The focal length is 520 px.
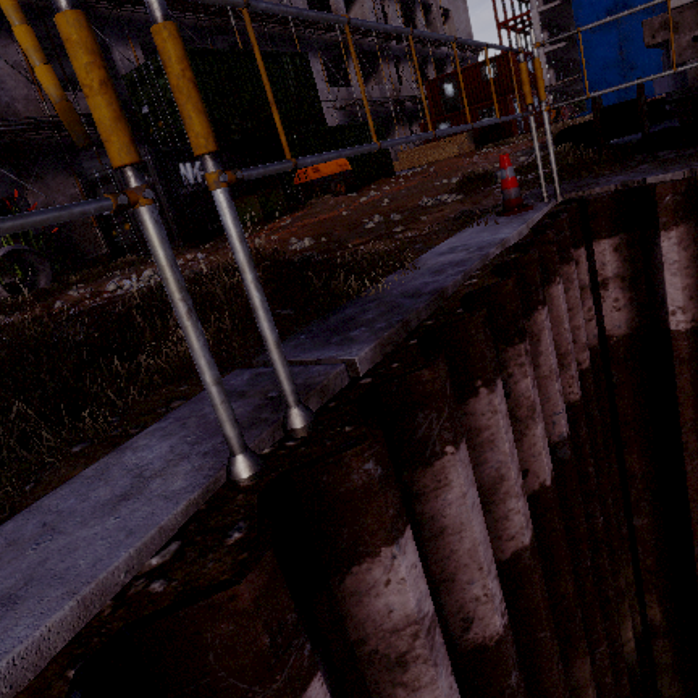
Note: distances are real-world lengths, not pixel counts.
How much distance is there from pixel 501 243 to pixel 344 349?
5.66 feet

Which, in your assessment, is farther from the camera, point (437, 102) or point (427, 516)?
point (437, 102)

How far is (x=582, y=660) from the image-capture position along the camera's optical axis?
11.0 feet

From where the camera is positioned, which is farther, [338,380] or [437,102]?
[437,102]

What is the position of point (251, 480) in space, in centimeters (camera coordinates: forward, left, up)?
(148, 27, -36)

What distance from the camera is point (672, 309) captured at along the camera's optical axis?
4.16 meters

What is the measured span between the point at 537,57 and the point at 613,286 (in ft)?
6.66

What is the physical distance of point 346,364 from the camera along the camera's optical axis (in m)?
2.11

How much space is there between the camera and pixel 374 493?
1.49 meters

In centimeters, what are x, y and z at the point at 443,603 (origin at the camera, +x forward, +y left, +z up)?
(208, -38, -100)

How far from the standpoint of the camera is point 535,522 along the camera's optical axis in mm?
2989

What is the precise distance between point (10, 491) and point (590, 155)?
5.86 meters

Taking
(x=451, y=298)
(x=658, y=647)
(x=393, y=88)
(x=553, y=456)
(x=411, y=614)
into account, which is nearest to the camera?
(x=411, y=614)

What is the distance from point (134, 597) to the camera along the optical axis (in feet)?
3.94

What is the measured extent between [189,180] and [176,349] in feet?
41.2

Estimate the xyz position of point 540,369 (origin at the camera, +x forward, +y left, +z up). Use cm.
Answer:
(315, -119, -12)

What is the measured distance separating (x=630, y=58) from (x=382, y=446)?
203 ft

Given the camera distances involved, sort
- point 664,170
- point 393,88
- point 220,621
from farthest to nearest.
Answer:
point 393,88, point 664,170, point 220,621

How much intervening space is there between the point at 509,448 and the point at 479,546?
1.76 ft

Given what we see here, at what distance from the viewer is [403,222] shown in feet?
20.4

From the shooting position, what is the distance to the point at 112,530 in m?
1.37

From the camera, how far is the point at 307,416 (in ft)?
5.55
